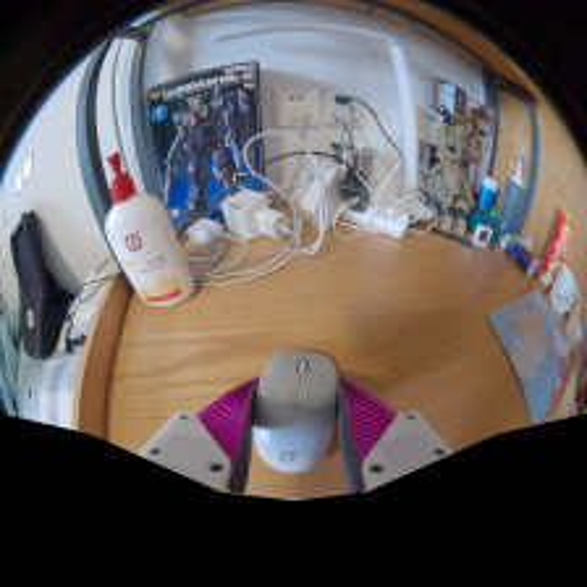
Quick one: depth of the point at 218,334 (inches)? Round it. 10 in
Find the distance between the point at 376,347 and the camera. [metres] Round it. 0.23 m
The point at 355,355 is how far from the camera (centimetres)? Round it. 22 cm
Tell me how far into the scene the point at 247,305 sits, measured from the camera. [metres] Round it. 0.27 m
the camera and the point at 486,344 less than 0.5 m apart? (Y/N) Y
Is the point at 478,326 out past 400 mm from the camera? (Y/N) N
